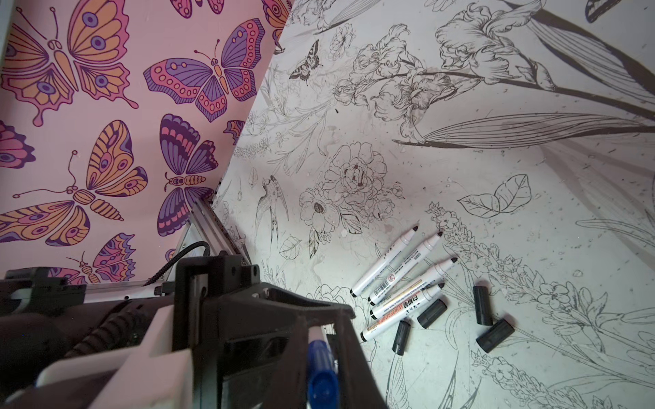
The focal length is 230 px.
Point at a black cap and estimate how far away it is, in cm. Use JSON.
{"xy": [501, 330], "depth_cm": 22.3}
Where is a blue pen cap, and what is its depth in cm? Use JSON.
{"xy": [321, 377], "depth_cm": 7.7}
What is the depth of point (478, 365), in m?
0.238
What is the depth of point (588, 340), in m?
0.197
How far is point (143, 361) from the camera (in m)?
0.074
